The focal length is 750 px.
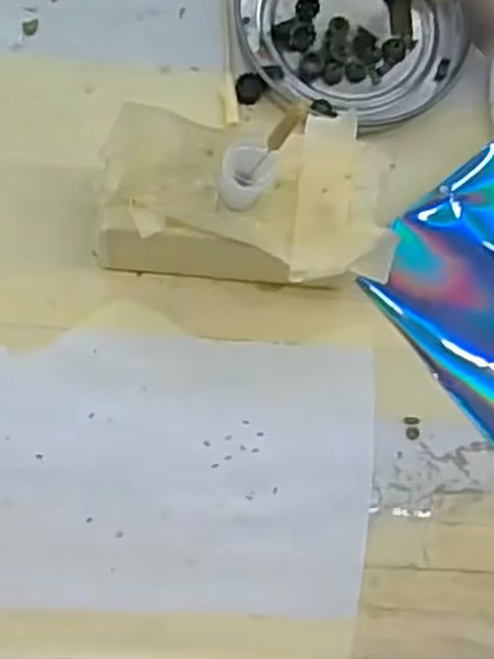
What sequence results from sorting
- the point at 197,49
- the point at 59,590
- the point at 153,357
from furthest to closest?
1. the point at 197,49
2. the point at 153,357
3. the point at 59,590

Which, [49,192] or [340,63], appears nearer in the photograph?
[49,192]

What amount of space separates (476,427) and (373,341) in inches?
1.71

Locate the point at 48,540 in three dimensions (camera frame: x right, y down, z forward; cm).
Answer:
(-6.1, 6.5, 21.9)

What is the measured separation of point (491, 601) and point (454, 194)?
0.131 meters

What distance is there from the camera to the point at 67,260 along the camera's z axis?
0.244m

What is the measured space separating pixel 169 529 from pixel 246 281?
8.3cm

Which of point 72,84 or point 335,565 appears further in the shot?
point 72,84

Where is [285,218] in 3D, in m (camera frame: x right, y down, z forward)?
(0.010, -0.030, 0.224)

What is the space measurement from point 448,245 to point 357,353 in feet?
0.150

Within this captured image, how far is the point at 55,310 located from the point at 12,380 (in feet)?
0.086

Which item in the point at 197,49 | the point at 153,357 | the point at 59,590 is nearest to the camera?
the point at 59,590

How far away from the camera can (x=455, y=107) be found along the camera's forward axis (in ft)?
0.912

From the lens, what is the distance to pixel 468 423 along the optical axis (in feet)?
0.823

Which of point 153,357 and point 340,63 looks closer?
point 153,357

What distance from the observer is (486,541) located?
0.796 feet

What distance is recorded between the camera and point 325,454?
0.241 meters

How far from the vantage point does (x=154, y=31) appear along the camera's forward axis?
269mm

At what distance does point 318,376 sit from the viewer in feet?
0.810

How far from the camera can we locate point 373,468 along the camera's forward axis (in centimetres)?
24.3

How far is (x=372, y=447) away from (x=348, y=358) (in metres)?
0.030

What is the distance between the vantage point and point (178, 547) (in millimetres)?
226

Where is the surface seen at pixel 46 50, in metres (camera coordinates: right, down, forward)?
(-0.067, -0.091, 0.261)
